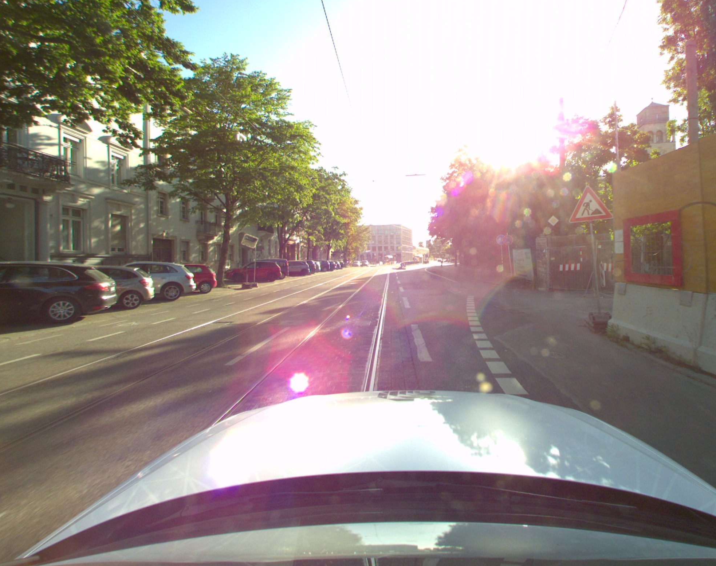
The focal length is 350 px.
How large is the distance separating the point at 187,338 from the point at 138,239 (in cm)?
1874

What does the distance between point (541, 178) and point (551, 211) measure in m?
2.22

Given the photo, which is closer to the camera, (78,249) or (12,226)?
(12,226)

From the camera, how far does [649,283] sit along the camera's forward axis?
524 centimetres

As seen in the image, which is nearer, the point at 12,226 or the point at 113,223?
the point at 12,226

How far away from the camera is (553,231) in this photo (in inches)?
718

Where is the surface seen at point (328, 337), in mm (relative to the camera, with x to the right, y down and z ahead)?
(-513, 1043, 7167)

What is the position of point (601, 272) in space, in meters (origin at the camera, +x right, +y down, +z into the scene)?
(11.06, -0.43, 14.68)

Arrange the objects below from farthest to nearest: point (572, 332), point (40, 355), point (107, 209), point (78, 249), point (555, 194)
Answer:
1. point (107, 209)
2. point (78, 249)
3. point (555, 194)
4. point (40, 355)
5. point (572, 332)

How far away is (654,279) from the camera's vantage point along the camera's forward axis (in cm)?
507

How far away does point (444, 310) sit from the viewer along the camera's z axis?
403 inches

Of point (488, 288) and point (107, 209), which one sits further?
point (107, 209)

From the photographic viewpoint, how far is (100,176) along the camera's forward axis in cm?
2033

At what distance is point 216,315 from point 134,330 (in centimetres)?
208

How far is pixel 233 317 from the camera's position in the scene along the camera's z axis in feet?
33.8

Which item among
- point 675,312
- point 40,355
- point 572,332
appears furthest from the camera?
point 40,355

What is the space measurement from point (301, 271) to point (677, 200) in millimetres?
35698

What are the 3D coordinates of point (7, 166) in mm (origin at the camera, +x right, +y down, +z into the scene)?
(-12942, -4386, 14767)

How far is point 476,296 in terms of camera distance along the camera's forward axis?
13718mm

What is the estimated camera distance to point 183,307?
45.8ft

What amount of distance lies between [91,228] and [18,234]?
304 centimetres

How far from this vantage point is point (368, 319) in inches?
359

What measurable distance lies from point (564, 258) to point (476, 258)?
2350 centimetres
